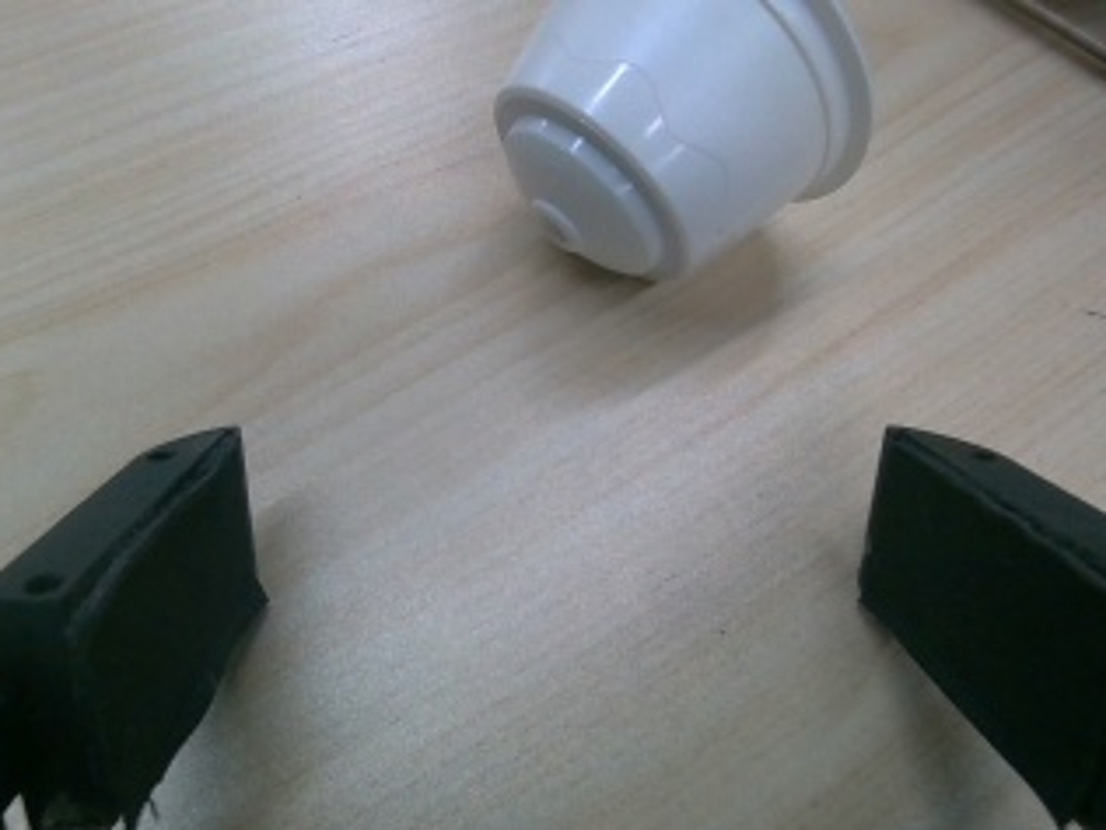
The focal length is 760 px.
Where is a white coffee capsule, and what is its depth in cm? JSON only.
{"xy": [684, 127], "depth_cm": 9.8}
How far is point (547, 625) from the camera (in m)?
0.105
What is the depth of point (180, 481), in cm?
7.8
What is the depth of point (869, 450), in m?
0.117
